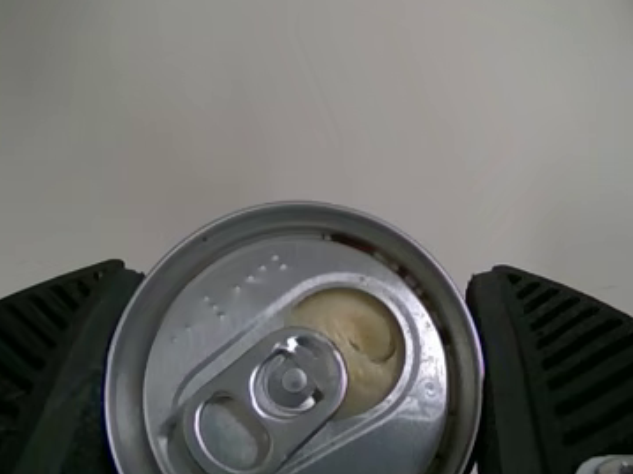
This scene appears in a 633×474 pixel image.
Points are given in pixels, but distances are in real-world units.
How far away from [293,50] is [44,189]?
133 millimetres

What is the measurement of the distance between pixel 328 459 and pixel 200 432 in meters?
0.019

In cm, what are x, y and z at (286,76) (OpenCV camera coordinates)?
(-1.4, -7.7, 33.1)

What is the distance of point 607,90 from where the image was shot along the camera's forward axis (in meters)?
0.320

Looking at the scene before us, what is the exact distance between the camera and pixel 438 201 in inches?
12.03

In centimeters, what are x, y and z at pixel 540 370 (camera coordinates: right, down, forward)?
(3.1, 1.8, 9.4)

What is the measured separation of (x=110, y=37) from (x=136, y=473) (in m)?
0.289

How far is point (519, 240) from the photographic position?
11.71 inches

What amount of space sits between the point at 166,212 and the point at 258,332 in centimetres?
21.7

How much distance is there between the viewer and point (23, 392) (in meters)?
0.093

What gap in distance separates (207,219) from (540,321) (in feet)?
0.728

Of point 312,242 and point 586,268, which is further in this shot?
point 586,268

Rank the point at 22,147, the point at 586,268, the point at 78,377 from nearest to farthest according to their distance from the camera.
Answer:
the point at 78,377 → the point at 586,268 → the point at 22,147

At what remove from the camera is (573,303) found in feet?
0.347

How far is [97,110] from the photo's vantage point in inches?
13.02

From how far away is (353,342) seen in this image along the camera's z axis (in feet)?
0.340

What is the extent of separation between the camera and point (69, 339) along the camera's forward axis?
4.01 inches

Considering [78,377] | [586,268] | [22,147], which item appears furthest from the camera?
[22,147]

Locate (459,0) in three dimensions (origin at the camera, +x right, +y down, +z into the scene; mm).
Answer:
(72, -119, 341)

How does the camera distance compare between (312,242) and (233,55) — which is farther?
(233,55)

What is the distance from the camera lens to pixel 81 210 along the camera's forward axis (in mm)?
314

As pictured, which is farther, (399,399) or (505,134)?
(505,134)
